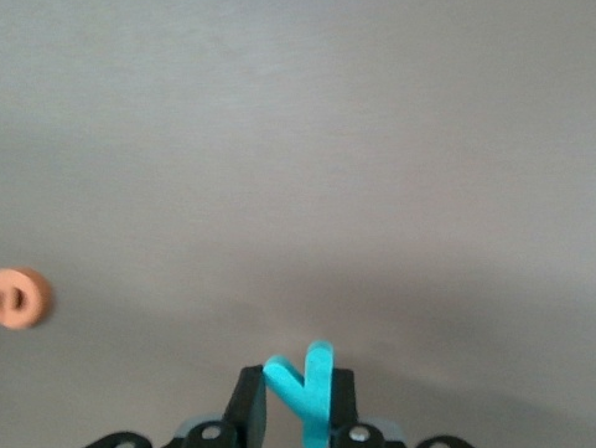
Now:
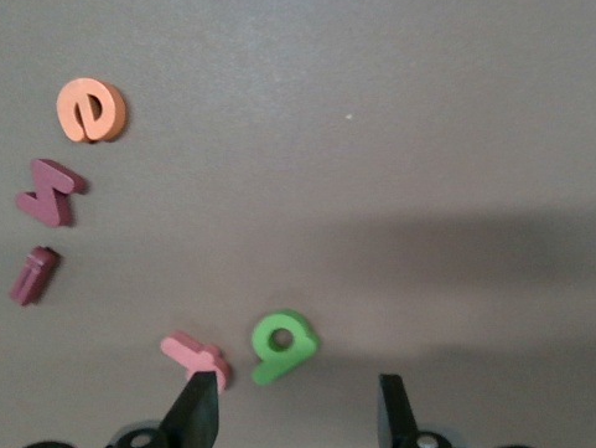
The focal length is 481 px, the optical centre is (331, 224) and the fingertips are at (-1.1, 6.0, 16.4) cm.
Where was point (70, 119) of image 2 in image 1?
out of view
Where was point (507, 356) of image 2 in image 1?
out of view
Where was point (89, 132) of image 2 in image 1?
[4, 318]
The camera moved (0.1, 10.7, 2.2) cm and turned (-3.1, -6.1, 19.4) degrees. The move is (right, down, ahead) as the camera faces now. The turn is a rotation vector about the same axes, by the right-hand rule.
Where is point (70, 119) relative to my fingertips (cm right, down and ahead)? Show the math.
Same point in image 1: out of view, so can't triangulate
Depth by eye ≈ 19.5 cm
Right of the camera = (x − centre x) × depth / focal length = (70 − 331) × 19.5 / 481 = -10.6 cm
Down from the camera = (y − centre y) × depth / focal length = (119 − 224) × 19.5 / 481 = -4.3 cm
Offset = (right, down, depth) − fingertips = (-10.6, -4.3, 19.5) − (-1.1, 6.0, 16.4) = (-9.5, -10.3, 3.1) cm
If I closed now, would that point be between the fingertips? no
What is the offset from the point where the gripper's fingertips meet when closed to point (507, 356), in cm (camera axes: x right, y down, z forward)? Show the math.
Same point in image 1: out of view, so can't triangulate
Depth by eye ≈ 20.3 cm
Right of the camera = (x − centre x) × depth / focal length = (507 − 331) × 20.3 / 481 = 7.4 cm
Down from the camera = (y − centre y) × depth / focal length = (356 − 224) × 20.3 / 481 = 5.6 cm
Offset = (right, down, depth) − fingertips = (7.4, 5.6, 20.3) − (-1.1, 6.0, 16.4) = (8.5, -0.4, 3.9) cm
If I closed now, would that point be between the fingertips? no
